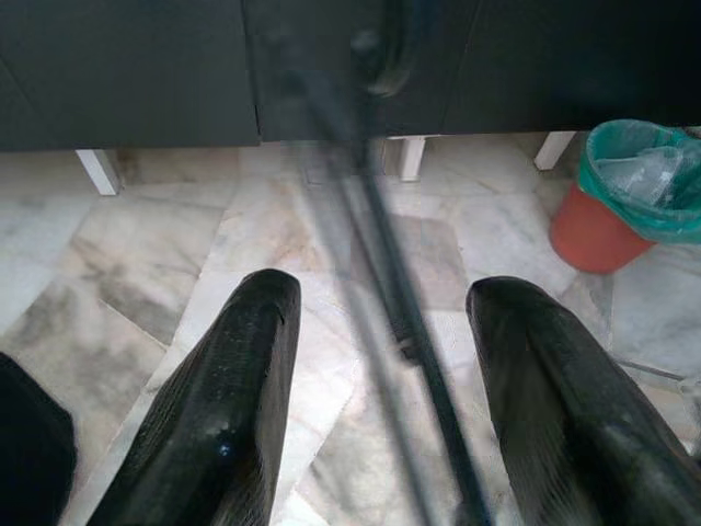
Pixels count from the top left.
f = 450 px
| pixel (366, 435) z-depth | 782mm. |
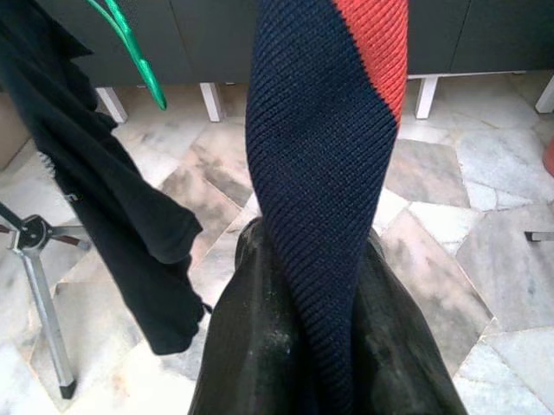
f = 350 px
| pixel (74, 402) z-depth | 742mm. |
